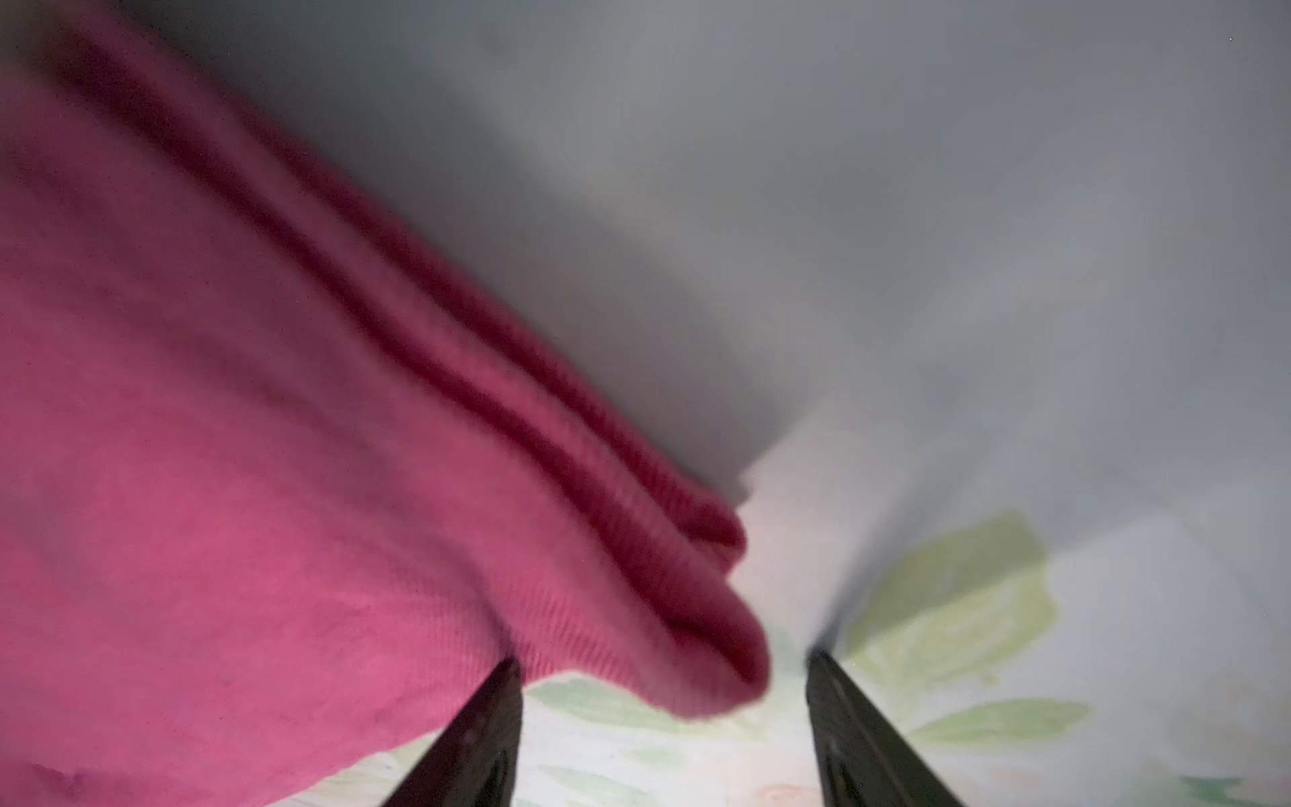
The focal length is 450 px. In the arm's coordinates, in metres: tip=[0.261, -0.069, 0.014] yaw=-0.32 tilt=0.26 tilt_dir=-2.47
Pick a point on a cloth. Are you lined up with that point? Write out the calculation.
Cloth: at (325, 494)
Where the gripper would land: (655, 633)
Gap right in the picture ~ -0.054 m
Gap up in the picture ~ 0.044 m
Picture right, in the arm's axes = (cos(yaw), sin(yaw)) = (cos(-0.32), sin(-0.32)) = (0.949, -0.315)
Picture up, in the arm's axes = (-sin(yaw), cos(yaw)) = (0.315, 0.949)
Move = gap right * picture right + gap up * picture up = -0.054 * (0.949, -0.315) + 0.044 * (0.315, 0.949) = (-0.037, 0.059) m
Goal = tip + move = (0.261, -0.069) + (-0.037, 0.059) = (0.224, -0.010) m
Length of the move = sqrt((-0.037)**2 + 0.059**2) = 0.070 m
Lined up (within 0.02 m)? 0.070 >= 0.02, so no
